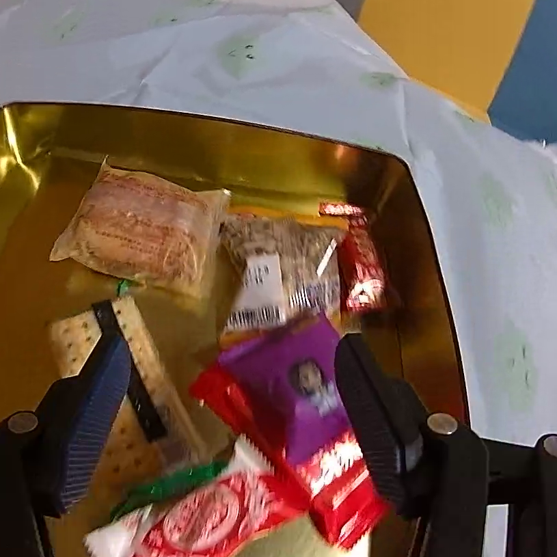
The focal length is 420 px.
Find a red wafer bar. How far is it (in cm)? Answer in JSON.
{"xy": [201, 523], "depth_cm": 14.3}
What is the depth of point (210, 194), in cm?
25.9
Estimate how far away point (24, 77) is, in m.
0.35
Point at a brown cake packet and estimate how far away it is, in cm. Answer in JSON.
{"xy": [143, 232], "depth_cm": 22.4}
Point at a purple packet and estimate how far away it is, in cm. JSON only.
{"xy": [303, 379], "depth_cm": 16.3}
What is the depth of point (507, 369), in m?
0.23
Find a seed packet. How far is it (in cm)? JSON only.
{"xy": [283, 256], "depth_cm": 21.3}
